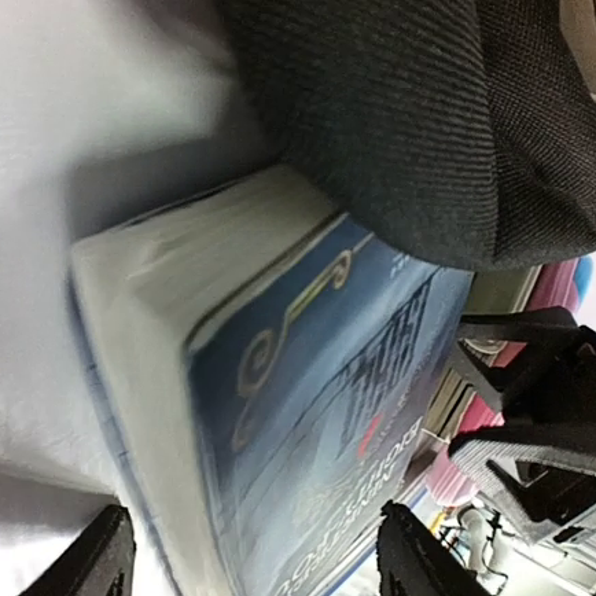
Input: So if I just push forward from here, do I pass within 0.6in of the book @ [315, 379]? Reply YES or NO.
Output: NO
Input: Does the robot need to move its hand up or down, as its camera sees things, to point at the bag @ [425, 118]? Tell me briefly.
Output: Up in the wrist-cam view.
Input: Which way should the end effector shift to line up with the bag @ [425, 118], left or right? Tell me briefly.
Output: Should be right.
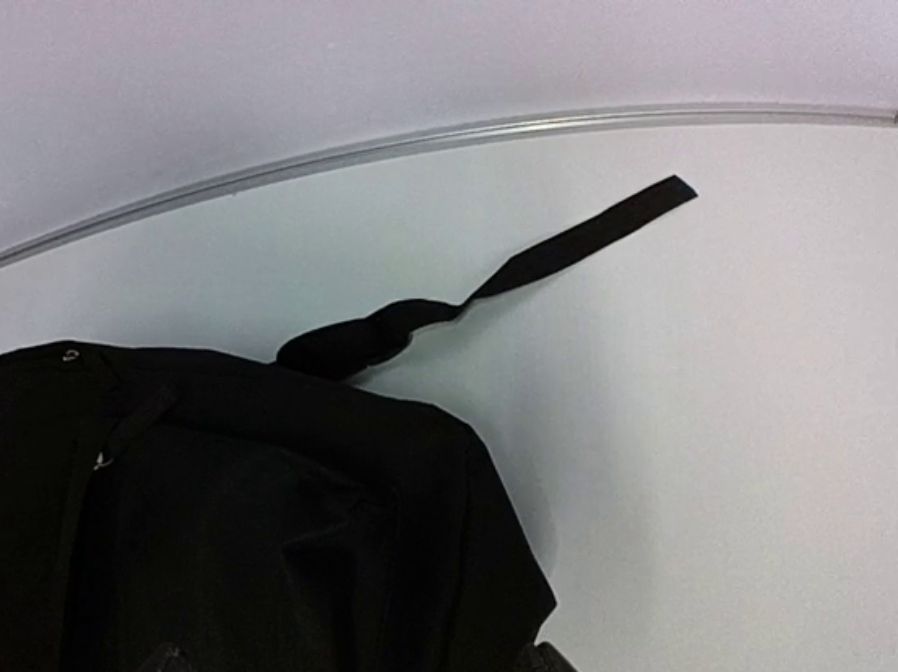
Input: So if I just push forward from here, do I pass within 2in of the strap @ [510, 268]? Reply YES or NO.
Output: NO
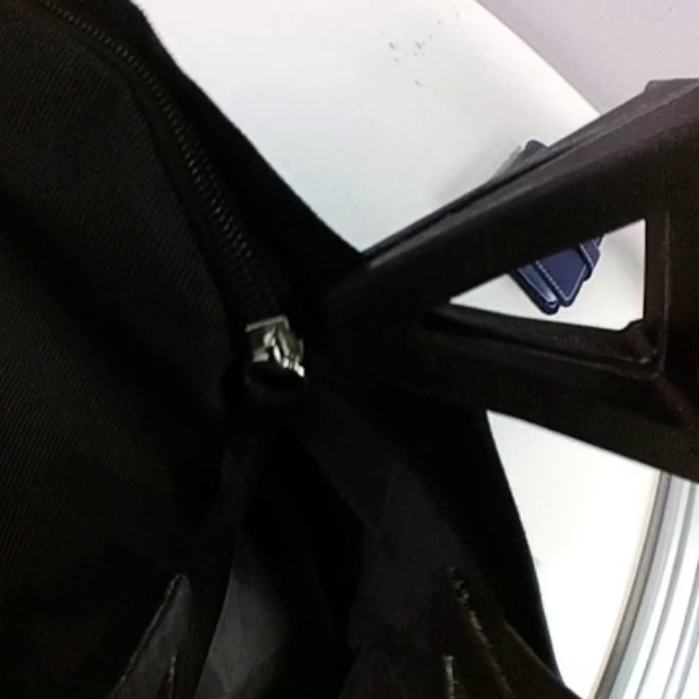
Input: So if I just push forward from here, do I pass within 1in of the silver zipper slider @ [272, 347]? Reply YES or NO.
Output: NO
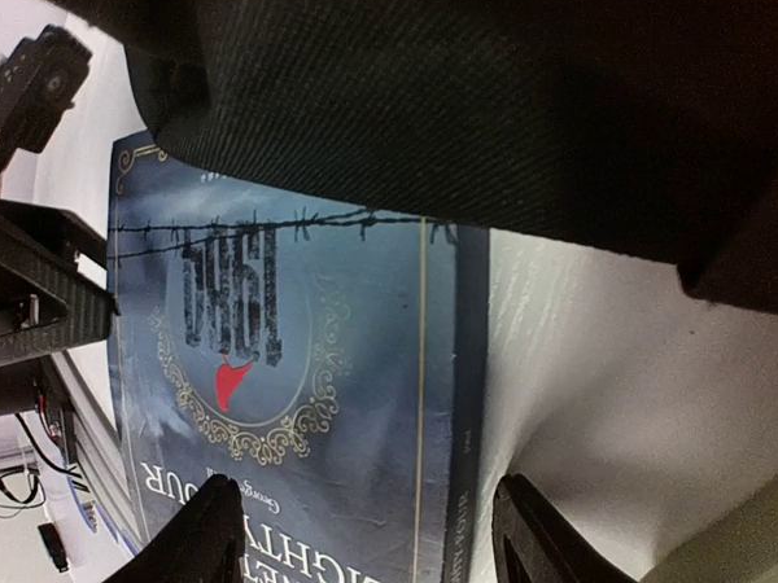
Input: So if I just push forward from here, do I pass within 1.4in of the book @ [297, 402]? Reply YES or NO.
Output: YES
